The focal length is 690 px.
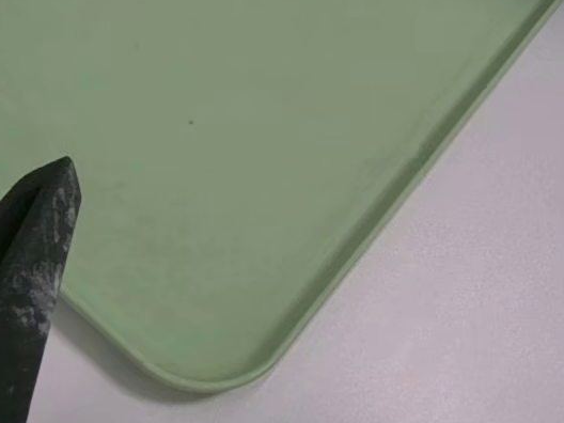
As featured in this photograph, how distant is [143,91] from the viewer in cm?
27.9

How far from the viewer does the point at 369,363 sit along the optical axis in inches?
10.37

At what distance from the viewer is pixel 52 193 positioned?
108mm

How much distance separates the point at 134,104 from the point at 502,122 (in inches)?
6.97

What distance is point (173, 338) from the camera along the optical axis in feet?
0.797

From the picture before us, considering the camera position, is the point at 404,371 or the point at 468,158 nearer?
the point at 404,371

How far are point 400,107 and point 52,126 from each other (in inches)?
6.01

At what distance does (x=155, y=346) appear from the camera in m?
0.239

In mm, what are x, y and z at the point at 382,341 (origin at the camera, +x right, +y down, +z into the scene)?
(39, 51, 269)

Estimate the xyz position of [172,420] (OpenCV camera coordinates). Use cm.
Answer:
(-3.7, 7.1, 23.4)

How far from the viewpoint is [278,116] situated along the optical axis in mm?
294

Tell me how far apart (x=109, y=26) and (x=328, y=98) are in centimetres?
9.9

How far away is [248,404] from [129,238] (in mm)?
73

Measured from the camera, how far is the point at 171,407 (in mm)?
235

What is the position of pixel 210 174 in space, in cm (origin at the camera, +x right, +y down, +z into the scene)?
(-2.8, -1.5, 27.3)

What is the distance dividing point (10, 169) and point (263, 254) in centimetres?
9.8

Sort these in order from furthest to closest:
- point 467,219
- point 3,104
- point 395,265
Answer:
1. point 467,219
2. point 395,265
3. point 3,104

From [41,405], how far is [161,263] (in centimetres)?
6.3

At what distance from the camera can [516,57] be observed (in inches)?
13.44

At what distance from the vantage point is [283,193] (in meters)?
0.280

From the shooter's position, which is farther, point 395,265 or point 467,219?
point 467,219

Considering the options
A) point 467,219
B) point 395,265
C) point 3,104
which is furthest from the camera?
point 467,219
